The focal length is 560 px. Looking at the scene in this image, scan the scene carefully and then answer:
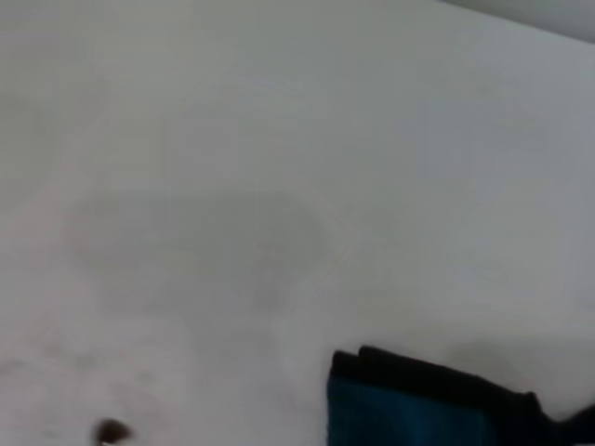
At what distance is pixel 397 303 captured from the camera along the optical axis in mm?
270

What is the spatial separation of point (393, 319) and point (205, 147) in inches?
5.25

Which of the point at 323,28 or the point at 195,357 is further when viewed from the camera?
the point at 323,28

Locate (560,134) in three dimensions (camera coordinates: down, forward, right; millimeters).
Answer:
(-51, 324, 146)

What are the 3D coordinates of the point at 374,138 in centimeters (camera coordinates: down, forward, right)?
(-4.7, 31.2, 3.9)

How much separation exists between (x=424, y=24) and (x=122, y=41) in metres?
0.185

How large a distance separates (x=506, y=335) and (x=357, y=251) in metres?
0.079

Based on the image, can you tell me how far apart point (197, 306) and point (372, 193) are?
107mm

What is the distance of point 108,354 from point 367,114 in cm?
18.4

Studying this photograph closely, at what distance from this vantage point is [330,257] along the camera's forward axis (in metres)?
0.278

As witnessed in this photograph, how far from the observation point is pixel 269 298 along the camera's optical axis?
0.874 feet

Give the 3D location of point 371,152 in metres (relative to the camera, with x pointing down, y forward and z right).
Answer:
(-0.039, 0.307, 0.037)

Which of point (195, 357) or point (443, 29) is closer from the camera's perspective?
point (195, 357)

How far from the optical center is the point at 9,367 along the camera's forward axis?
0.246 m

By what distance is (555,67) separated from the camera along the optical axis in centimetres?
34.8

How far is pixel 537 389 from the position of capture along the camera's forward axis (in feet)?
0.829

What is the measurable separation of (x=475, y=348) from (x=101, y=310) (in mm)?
172

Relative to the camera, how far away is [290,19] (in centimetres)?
34.9

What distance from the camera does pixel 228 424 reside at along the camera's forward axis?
0.239 metres

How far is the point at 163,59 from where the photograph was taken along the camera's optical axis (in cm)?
33.0
